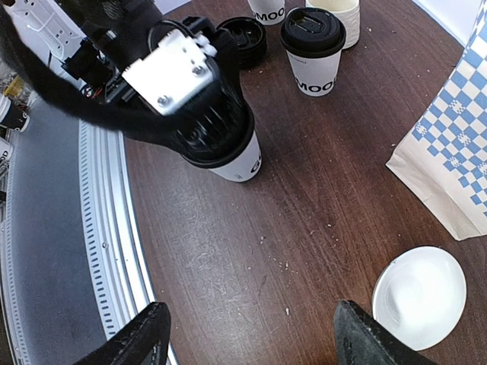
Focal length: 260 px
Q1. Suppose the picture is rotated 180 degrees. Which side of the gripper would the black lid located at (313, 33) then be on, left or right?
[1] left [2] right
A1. 1

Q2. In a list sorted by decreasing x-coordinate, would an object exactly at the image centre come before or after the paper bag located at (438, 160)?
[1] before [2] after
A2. 2

